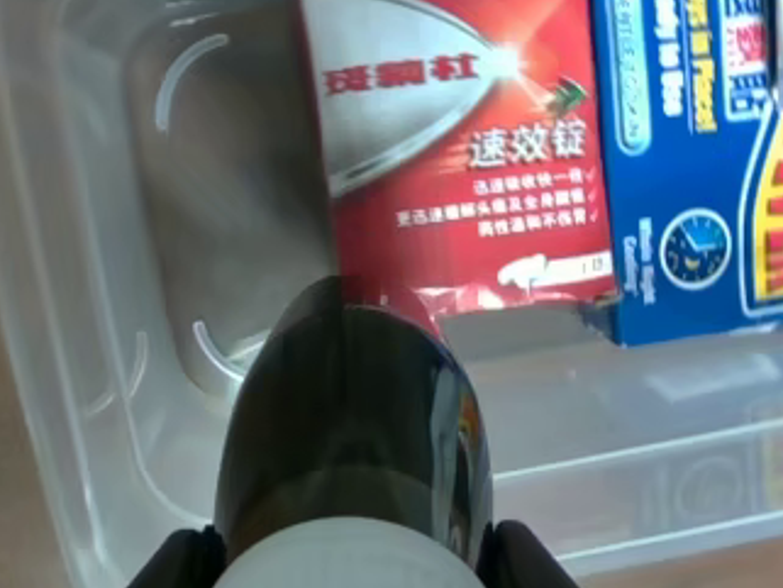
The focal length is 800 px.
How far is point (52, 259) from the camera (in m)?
0.221
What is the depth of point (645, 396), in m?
0.242
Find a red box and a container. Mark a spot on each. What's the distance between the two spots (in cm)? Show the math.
Red box: pixel (450, 40), depth ≈ 18.9 cm
Container: pixel (693, 445), depth ≈ 24.3 cm
Gap across the image ≈ 13.6 cm
Depth gap = 24.3 - 18.9 = 5.4 cm
Total distance = sqrt(gap across the image^2 + depth gap^2) = sqrt(13.6^2 + 5.4^2) = 14.6 cm
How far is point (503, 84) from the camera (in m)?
0.191
